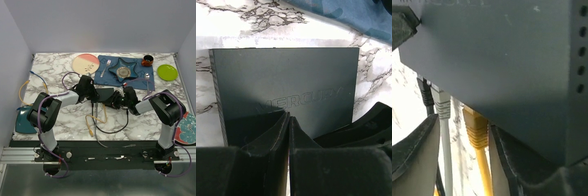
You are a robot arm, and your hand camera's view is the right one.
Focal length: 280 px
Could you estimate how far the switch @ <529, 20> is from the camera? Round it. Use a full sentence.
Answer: The estimated depth of the switch @ <529, 20> from the camera is 8 cm.
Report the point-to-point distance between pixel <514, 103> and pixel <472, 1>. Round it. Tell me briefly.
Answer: Straight-line distance, pixel <514, 103> to pixel <472, 1>: 4 cm.
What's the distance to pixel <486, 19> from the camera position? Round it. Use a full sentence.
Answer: As far as I can tell, pixel <486, 19> is 9 cm from the camera.
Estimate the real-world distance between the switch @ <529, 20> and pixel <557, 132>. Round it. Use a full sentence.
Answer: A straight line from the switch @ <529, 20> to pixel <557, 132> would be 3 cm long.
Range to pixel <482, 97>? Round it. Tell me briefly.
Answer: The distance between the lens and pixel <482, 97> is 11 cm.
